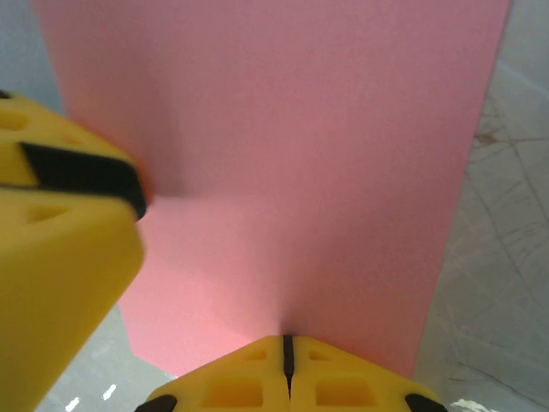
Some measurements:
To get the tool pointing straight at the pink sheet near (300, 130), which way do I go and by how much? I need it in mm. A rough figure will do.
Answer: 1 to the right / 58 up
